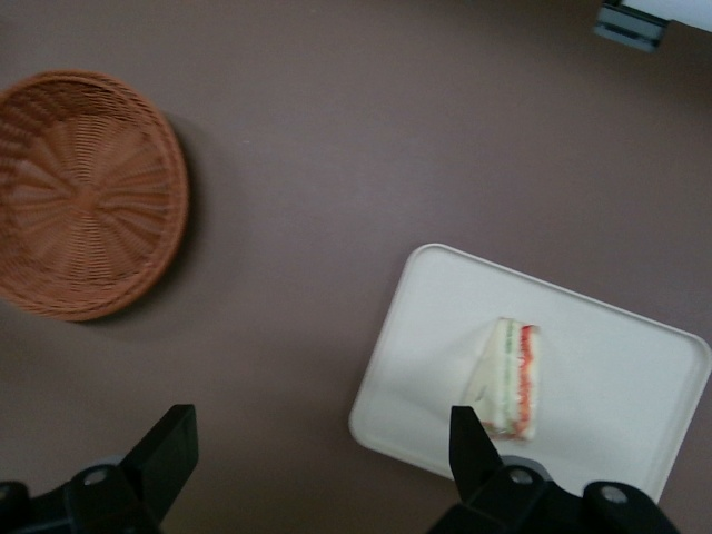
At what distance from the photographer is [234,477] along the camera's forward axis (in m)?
0.55

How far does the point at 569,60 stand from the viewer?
0.51m

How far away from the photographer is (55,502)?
0.10 meters

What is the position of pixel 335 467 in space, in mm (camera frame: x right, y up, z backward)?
(-30, -245, -541)

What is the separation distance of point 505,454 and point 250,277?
1.256 feet

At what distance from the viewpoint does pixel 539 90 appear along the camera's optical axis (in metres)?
0.52

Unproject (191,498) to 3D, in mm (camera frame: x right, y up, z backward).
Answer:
(-216, -292, -553)

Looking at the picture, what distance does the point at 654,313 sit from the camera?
513 millimetres

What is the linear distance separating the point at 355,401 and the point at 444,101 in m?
0.38

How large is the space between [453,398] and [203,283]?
1.130 feet

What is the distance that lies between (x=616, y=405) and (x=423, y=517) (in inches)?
10.75

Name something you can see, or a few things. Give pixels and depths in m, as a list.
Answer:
- basket (85, 196): 0.542 m
- sandwich (511, 379): 0.462 m
- tray (622, 356): 0.515 m

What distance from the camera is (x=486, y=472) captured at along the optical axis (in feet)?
0.37

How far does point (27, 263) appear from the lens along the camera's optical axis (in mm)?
541

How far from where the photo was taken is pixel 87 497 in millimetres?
97
